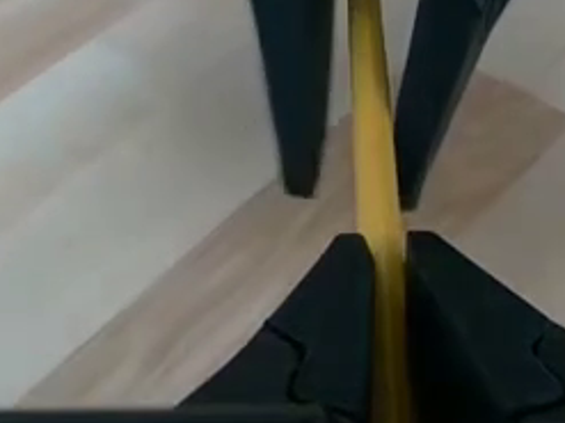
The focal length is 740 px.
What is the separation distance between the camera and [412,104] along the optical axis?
0.128 metres

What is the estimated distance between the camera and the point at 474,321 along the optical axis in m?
0.076

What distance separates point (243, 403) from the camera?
6.2 cm

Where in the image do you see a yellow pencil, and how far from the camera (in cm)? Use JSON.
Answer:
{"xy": [380, 193], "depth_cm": 11.8}

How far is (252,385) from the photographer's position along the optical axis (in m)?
0.065

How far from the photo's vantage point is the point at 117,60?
0.722ft

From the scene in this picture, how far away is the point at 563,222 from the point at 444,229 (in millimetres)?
26

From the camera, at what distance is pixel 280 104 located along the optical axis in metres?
0.133

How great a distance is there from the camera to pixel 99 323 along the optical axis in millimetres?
167

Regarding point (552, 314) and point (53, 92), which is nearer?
point (552, 314)

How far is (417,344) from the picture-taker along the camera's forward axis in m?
0.088

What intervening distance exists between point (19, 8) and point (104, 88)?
0.193 feet

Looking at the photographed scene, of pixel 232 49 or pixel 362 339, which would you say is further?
pixel 232 49

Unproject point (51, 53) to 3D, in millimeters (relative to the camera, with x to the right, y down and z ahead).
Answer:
(-71, -49, 228)

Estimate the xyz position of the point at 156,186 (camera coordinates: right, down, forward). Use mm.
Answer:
(-31, -7, 187)

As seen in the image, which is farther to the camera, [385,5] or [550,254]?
[385,5]

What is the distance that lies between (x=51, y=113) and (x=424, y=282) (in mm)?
154

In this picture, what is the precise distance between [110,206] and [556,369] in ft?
0.453
